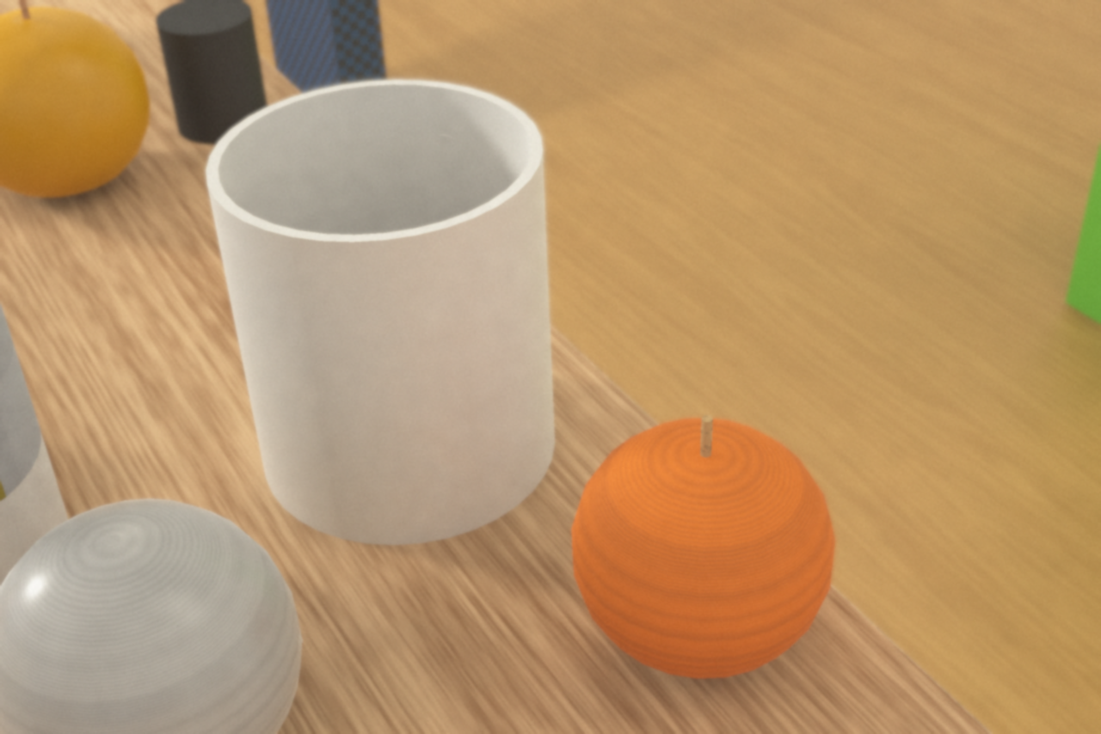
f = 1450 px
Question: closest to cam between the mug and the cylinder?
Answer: I'd say the mug.

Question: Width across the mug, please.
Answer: Close to 8.0 centimeters.

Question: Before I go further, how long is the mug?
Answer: close to 12.5 centimeters

